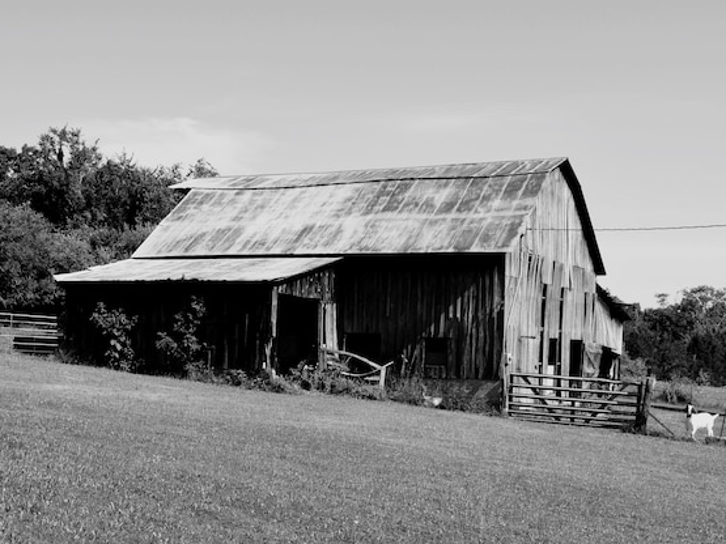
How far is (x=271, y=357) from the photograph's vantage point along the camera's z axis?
33.1 metres

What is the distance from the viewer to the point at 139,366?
34.8m

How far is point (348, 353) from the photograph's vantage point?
3384 centimetres

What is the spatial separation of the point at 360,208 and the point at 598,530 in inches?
1055

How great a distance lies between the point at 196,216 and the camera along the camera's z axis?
43.3m

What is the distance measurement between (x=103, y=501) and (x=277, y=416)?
37.7 ft

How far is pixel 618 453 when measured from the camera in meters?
23.1

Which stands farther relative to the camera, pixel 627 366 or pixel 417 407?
pixel 627 366

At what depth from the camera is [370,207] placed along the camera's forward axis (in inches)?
1548

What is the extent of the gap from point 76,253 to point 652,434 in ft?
142

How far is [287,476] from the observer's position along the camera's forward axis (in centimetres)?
1441

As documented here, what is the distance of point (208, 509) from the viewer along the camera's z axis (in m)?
11.8

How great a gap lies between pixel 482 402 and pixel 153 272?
1237 cm

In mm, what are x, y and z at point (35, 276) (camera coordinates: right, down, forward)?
(-19866, 278, 62578)

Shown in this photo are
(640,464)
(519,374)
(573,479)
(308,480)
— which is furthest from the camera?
(519,374)

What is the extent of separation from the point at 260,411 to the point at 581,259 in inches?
843

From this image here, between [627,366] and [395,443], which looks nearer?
[395,443]

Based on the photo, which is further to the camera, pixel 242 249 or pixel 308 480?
pixel 242 249

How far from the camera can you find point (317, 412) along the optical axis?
2525cm

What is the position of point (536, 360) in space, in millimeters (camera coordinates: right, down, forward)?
(6168, 3130, 36733)

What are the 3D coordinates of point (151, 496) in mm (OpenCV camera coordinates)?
(-2474, 2619, 12041)

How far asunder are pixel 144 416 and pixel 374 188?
2265 cm

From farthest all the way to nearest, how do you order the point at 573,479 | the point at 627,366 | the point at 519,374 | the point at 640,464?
the point at 627,366, the point at 519,374, the point at 640,464, the point at 573,479
